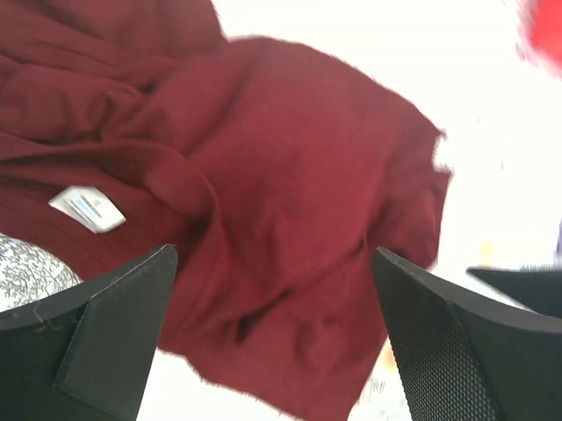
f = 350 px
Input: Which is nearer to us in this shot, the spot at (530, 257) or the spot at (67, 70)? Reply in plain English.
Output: The spot at (67, 70), by the look of it.
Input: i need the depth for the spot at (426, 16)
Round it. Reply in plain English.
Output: 12 inches or so.
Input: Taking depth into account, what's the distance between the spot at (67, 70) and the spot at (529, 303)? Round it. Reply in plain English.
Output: 14 inches
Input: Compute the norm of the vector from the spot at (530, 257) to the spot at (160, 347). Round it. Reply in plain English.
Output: Best guess: 18 inches.
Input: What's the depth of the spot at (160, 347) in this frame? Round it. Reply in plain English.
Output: The camera is 9 inches from the spot at (160, 347).
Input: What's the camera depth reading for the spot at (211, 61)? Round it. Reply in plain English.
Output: Maybe 9 inches.
